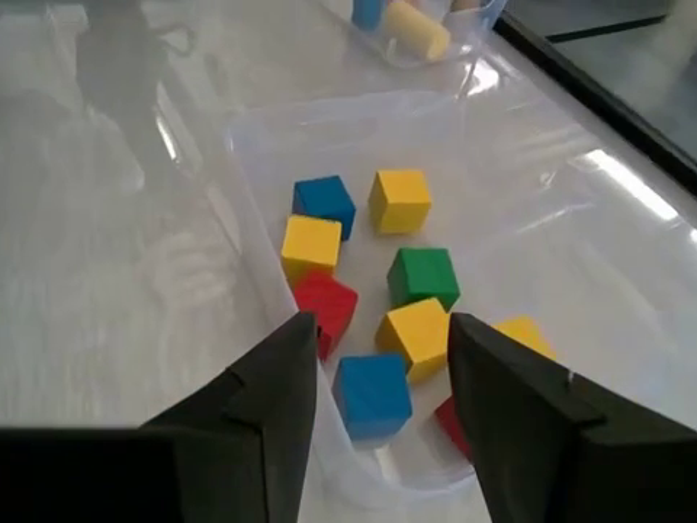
Input: Which should be considered closer to the gripper's fingertips, the red block seen at (327,298) or the green block seen at (420,276)? Return JSON.
Output: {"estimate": "red block"}
Input: Measured from the camera's view, what's the offset of the green block seen at (420,276) from the small yellow block seen at (411,334) in left/right, up/down and forward/back? Measure in centimeters. A rough figure will do. Use signs: + is left and up and forward. Return JSON.
Output: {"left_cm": -1, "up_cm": 3, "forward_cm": 2}
